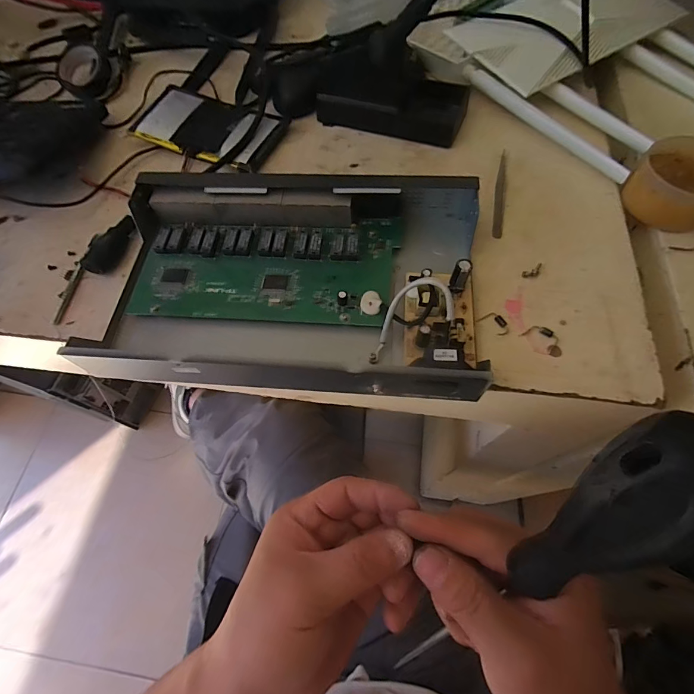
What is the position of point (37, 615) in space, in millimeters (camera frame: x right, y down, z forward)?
(-696, 603, 844)

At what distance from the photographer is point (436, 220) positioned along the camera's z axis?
337 mm

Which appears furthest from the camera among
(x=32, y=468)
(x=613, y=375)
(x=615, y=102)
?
(x=32, y=468)

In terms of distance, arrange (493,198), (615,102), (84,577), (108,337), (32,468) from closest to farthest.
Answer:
(108,337) < (493,198) < (615,102) < (84,577) < (32,468)

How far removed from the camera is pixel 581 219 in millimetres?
329

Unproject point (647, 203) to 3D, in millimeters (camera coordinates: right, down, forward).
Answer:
(251, -120, 314)

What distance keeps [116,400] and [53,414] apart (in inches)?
9.88

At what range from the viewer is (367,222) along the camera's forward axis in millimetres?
330

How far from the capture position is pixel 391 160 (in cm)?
37.5

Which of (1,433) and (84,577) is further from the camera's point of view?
(1,433)

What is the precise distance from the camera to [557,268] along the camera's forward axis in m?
0.310

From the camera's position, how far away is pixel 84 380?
2.689 feet

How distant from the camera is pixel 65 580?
872mm

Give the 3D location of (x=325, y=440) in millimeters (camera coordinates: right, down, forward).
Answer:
(-24, 104, 419)

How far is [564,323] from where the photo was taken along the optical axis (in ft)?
0.945

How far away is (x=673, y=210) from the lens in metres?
0.309

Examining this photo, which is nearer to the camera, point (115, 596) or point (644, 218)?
point (644, 218)

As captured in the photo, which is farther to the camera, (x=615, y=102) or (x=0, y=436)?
(x=0, y=436)

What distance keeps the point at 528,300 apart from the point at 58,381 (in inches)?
33.89

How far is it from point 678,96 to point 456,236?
0.296 m

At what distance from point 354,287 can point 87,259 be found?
239 millimetres

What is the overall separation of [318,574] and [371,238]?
24.9 cm

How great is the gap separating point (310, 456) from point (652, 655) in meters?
0.761
